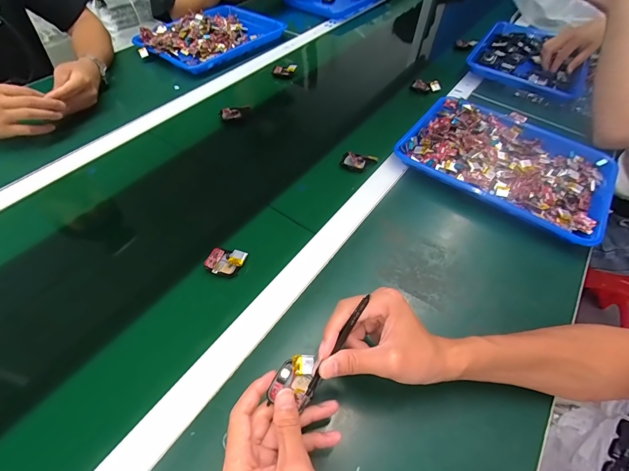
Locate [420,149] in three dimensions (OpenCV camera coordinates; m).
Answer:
(0.188, -0.152, 0.582)

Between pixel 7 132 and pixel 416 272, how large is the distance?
0.682m

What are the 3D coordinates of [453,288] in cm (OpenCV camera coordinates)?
(18.7, 7.0, 44.2)

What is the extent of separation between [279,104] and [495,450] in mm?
1306

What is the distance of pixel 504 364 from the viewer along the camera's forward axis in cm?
32.3

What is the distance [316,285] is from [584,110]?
0.776 m

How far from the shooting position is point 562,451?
2.283 feet

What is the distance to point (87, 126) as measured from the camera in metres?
0.668

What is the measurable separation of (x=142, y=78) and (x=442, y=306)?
0.769 meters

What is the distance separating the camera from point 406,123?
2.809ft

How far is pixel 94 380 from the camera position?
333 mm

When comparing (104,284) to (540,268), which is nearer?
(540,268)

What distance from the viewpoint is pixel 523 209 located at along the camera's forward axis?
0.497 meters

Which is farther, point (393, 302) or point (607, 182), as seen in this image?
point (607, 182)

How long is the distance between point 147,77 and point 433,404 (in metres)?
0.827

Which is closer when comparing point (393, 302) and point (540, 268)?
point (393, 302)

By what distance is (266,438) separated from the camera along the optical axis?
0.290 m

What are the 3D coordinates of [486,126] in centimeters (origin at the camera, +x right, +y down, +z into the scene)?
(31.9, -20.3, 61.2)

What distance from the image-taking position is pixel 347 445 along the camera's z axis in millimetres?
326

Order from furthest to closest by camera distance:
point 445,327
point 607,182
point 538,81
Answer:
point 538,81
point 607,182
point 445,327

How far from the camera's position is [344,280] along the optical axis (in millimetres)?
433

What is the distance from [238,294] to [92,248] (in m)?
0.976

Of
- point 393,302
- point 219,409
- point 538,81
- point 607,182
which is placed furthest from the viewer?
point 538,81
